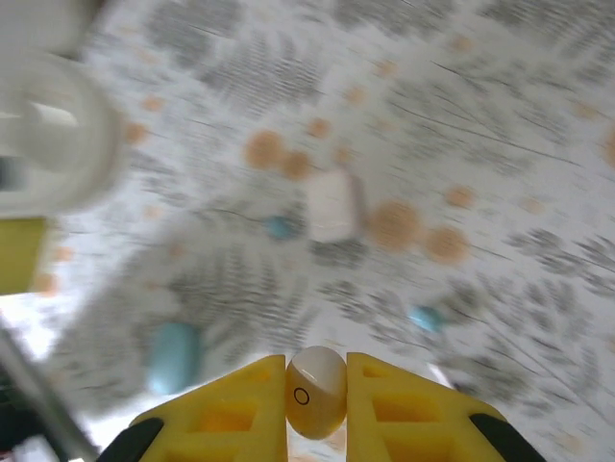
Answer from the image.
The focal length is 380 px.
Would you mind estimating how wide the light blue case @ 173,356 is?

Maybe 4.5 centimeters.

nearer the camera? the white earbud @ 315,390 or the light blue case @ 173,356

It's the white earbud.

